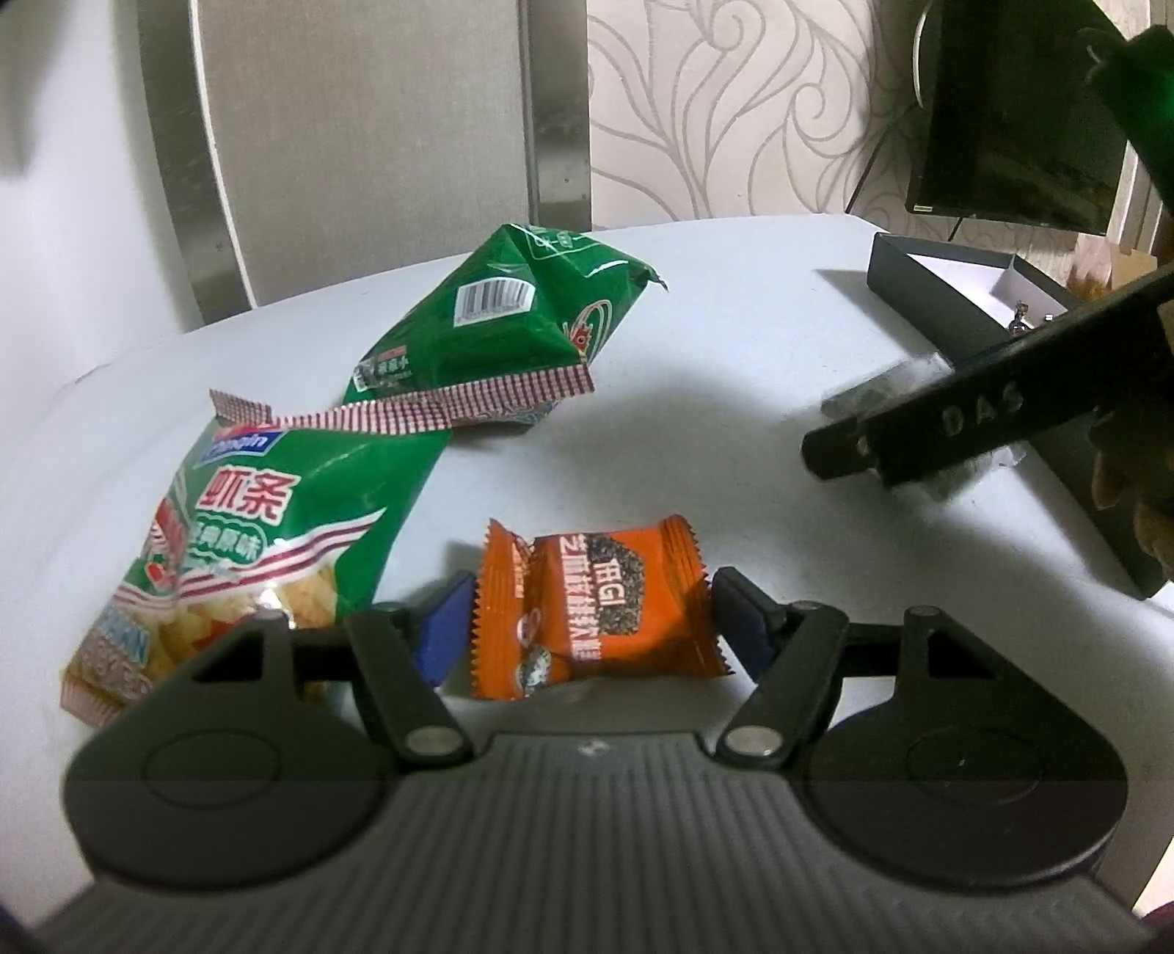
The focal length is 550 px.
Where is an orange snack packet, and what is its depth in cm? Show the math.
Location: (572, 604)
Edges: (476, 611), (709, 603)
Apparent span = sqrt((709 - 476)**2 + (611 - 603)**2) = 233 px
True span ~ 6.1 cm
Distance = focal length * true span / apparent span = 550 * 6.1 / 233 = 14.4 cm
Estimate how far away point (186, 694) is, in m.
0.056
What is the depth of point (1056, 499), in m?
0.188
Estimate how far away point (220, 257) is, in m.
0.373
